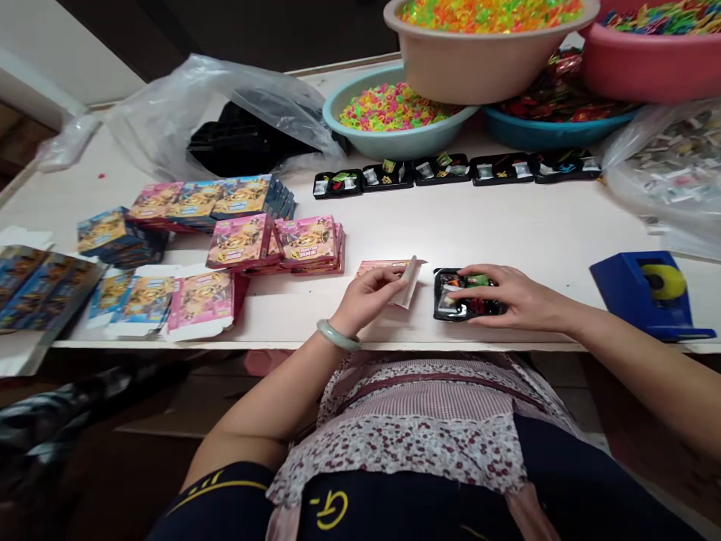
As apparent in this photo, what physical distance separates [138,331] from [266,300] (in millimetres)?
256

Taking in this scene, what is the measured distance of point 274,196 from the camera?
496 mm

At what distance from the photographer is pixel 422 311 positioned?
38.7 cm

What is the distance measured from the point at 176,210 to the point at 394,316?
49.5cm

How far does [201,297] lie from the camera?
0.463m

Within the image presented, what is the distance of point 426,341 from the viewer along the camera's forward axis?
1.188 ft

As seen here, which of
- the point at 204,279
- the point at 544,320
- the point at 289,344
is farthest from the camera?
the point at 204,279

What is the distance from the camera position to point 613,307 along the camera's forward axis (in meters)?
0.306

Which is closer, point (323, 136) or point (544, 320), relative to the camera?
point (544, 320)

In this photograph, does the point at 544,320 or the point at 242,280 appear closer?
the point at 544,320

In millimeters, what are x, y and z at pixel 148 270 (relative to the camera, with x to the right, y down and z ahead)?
(-437, -1, 546)

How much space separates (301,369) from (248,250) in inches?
9.90

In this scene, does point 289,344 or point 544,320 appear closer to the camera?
point 544,320

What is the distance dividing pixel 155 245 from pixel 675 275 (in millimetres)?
915

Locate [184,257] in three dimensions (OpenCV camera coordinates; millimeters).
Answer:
(-392, -40, 583)

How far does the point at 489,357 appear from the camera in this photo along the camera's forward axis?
1.217ft

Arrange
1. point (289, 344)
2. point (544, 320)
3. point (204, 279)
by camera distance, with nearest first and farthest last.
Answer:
1. point (544, 320)
2. point (289, 344)
3. point (204, 279)

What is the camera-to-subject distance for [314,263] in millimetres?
439

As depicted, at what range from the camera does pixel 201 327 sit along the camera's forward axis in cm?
43.7

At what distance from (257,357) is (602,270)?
0.795m

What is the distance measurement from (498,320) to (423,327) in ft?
0.417

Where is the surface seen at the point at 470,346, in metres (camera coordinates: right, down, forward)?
(0.159, 0.144, 0.331)

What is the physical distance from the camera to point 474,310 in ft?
1.019
